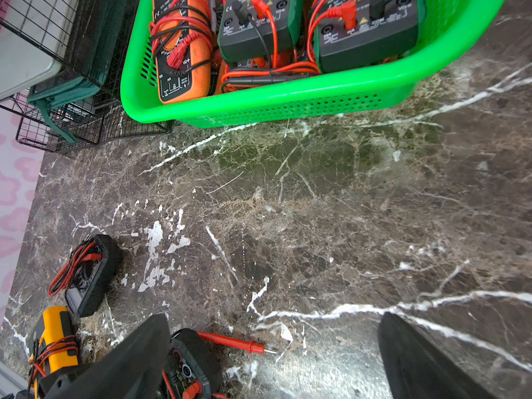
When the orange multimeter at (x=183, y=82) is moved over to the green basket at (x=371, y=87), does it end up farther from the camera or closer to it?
Closer
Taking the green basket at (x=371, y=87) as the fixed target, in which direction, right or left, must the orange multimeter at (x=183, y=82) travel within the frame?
Right
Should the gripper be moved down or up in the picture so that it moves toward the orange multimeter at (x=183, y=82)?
Up
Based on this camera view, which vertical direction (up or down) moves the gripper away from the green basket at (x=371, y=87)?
Down
